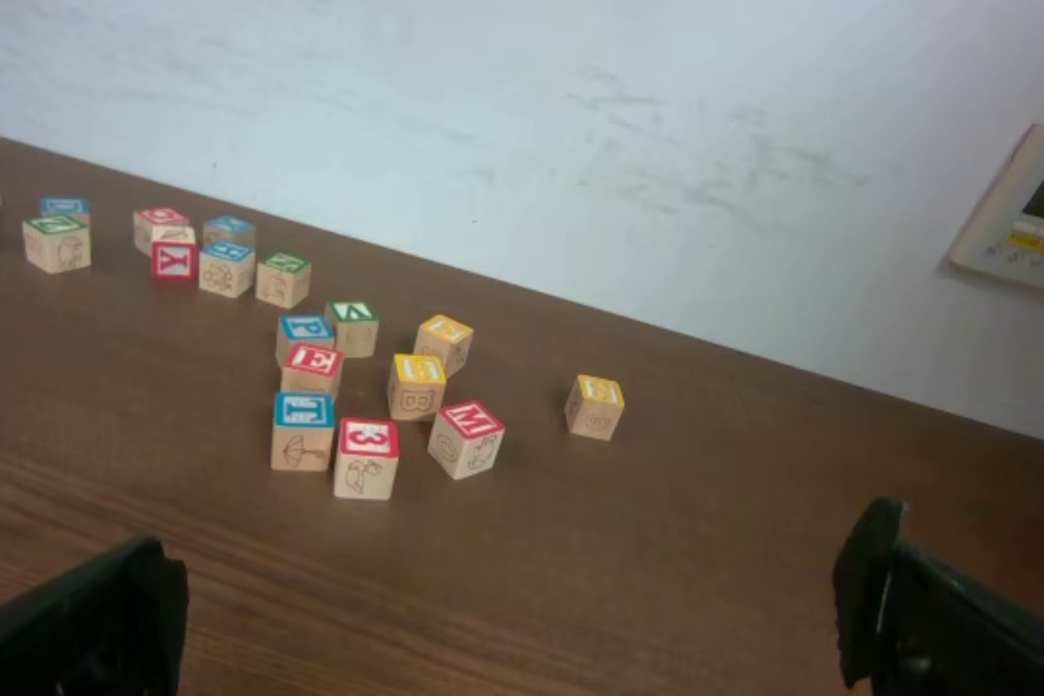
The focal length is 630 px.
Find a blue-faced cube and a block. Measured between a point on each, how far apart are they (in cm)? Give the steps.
Blue-faced cube: at (225, 263), depth ≈ 46.7 cm
Block: at (366, 455), depth ≈ 32.2 cm
Difference across the image ≈ 17.7 cm
Depth difference = 46.7 - 32.2 = 14.5 cm
Straight-line distance = √(difference across the image² + depth difference²) = √(17.7² + 14.5²) = 22.9 cm
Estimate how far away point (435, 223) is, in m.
0.616
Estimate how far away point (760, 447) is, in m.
0.477
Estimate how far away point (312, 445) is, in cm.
33.5
